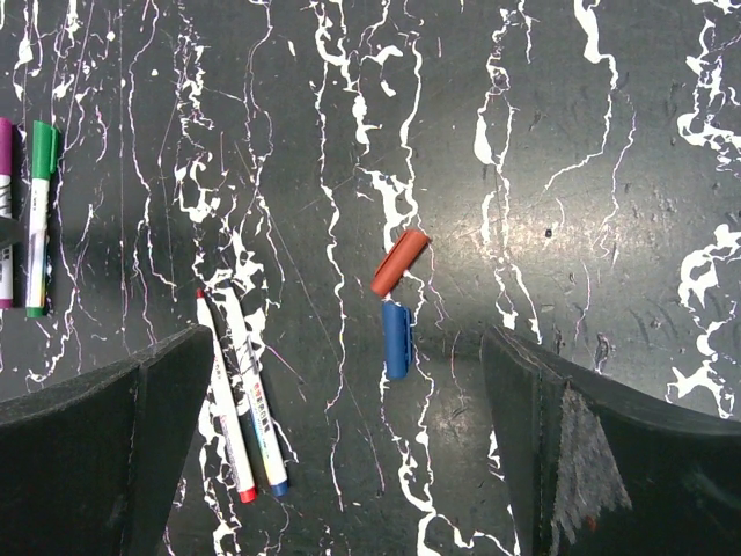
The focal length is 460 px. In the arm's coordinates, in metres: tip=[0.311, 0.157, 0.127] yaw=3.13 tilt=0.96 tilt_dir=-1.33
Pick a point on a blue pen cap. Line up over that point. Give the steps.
Blue pen cap: pixel (397, 317)
Going straight down, the gripper lands at: (416, 318)
Error right in the image ~ -0.009 m
Error up in the image ~ 0.001 m
Image right, in the arm's axes = (cos(yaw), sin(yaw)) = (cos(3.13), sin(3.13)) = (-1.000, 0.012)
Image up, in the arm's axes = (-sin(yaw), cos(yaw)) = (-0.012, -1.000)
Move = error right * image right + error up * image up = -0.009 * (-1.000, 0.012) + 0.001 * (-0.012, -1.000) = (0.009, -0.001) m
New position = tip + move = (0.311, 0.157) + (0.009, -0.001) = (0.320, 0.156) m
Length of the move = sqrt(0.009**2 + (-0.001)**2) = 0.009 m
Lined up before the move (within 0.02 m)? 0.009 < 0.02, so yes
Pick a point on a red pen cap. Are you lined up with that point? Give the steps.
Red pen cap: pixel (410, 243)
Going straight down, the gripper lands at: (416, 318)
Error right in the image ~ -0.001 m
Error up in the image ~ 0.041 m
Image right, in the arm's axes = (cos(yaw), sin(yaw)) = (cos(3.13), sin(3.13)) = (-1.000, 0.012)
Image up, in the arm's axes = (-sin(yaw), cos(yaw)) = (-0.012, -1.000)
Move = error right * image right + error up * image up = -0.001 * (-1.000, 0.012) + 0.041 * (-0.012, -1.000) = (0.001, -0.041) m
New position = tip + move = (0.311, 0.157) + (0.001, -0.041) = (0.312, 0.116) m
Length of the move = sqrt(0.001**2 + (-0.041)**2) = 0.041 m
Lined up (within 0.02 m)? 0.041 >= 0.02, so no
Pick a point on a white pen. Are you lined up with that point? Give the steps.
White pen: pixel (220, 381)
Going straight down, the gripper lands at: (416, 318)
Error right in the image ~ -0.123 m
Error up in the image ~ -0.041 m
Image right, in the arm's axes = (cos(yaw), sin(yaw)) = (cos(3.13), sin(3.13)) = (-1.000, 0.012)
Image up, in the arm's axes = (-sin(yaw), cos(yaw)) = (-0.012, -1.000)
Move = error right * image right + error up * image up = -0.123 * (-1.000, 0.012) + (-0.041) * (-0.012, -1.000) = (0.123, 0.040) m
New position = tip + move = (0.311, 0.157) + (0.123, 0.040) = (0.434, 0.197) m
Length of the move = sqrt(0.123**2 + 0.040**2) = 0.129 m
Lined up (within 0.02 m)? 0.129 >= 0.02, so no
